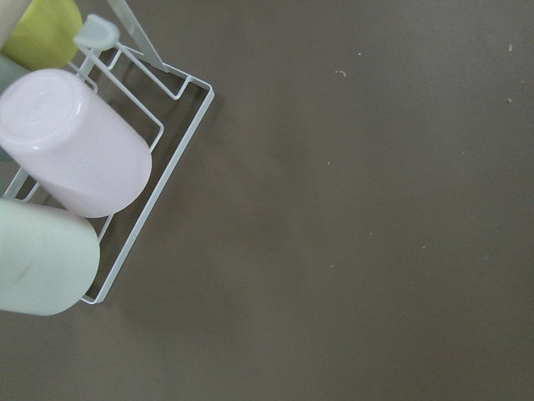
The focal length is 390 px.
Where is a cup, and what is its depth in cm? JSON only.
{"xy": [60, 131], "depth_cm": 23.1}
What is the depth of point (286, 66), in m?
0.392
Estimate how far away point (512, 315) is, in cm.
34.0
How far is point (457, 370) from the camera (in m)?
0.335
